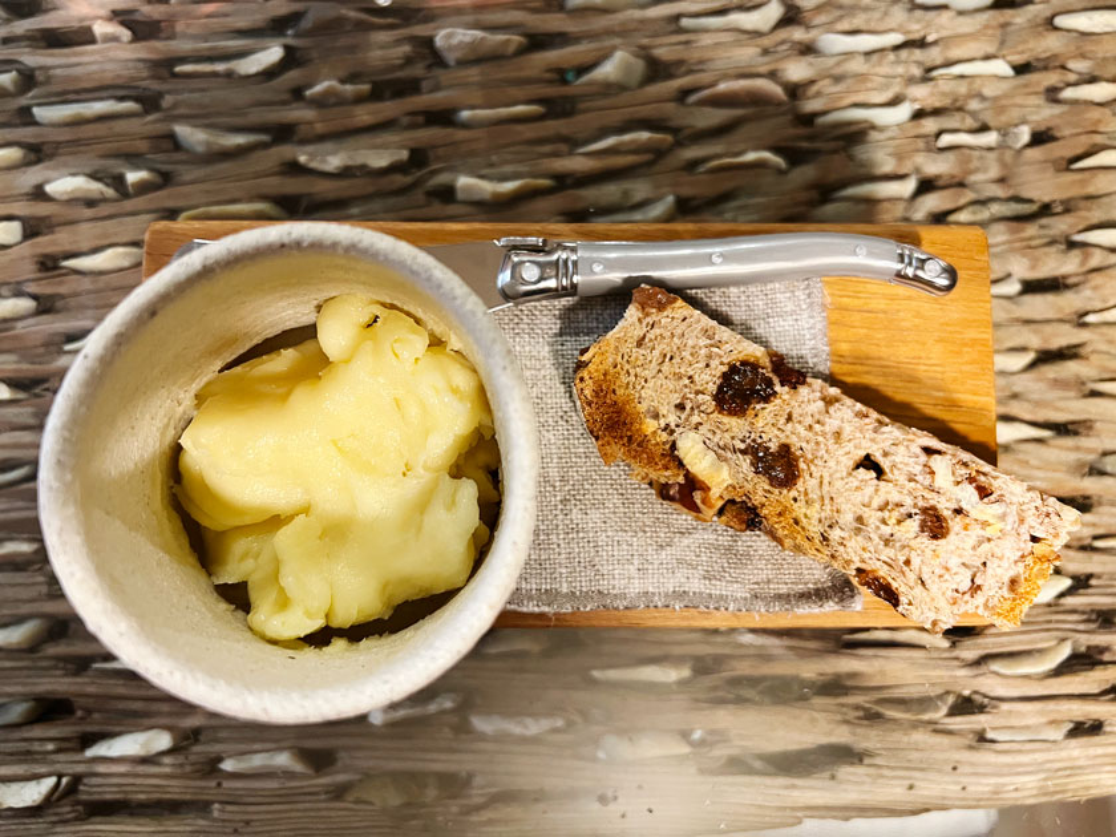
Please estimate the real-world length of the butter knife at [680, 265], taking its longest visible dimension.
A: 17.3 cm
B: 37.1 cm
A
Please estimate the real-world length of the bread crust at [813, 469], taking its longest visible dimension.
A: 11.0 cm
B: 16.1 cm
A
Please estimate the real-world length of the wooden serving board at [868, 367], taking its longest visible dimension.
A: 20.2 cm
B: 92.7 cm
C: 43.3 cm
D: 9.5 cm
A
Give the depth of the yellow butter at [343, 470] relative to the camera.
A: 31.2 cm
B: 18.0 cm
C: 10.3 cm
D: 6.0 cm
B
How wide do my fingers need to spread to hold the yellow butter at [343, 470]?
A: 5.2 cm
B: 0.6 cm
C: 2.5 cm
D: 1.2 cm
A
Before I do anything, I need to know how wide the wooden serving board at [868, 367] is.
A: 9.5 cm
B: 17.9 cm
C: 34.0 cm
A
What's the as-the-crow-flies distance from the bread crust at [813, 469] to the beige burlap cloth at [623, 512]?
A: 32.9 cm
B: 8.8 cm
C: 4.6 cm
D: 17.1 cm
C
Do you know how wide the bread crust at [813, 469] is?
A: 9.3 cm
B: 3.4 cm
C: 5.7 cm
D: 15.4 cm
B
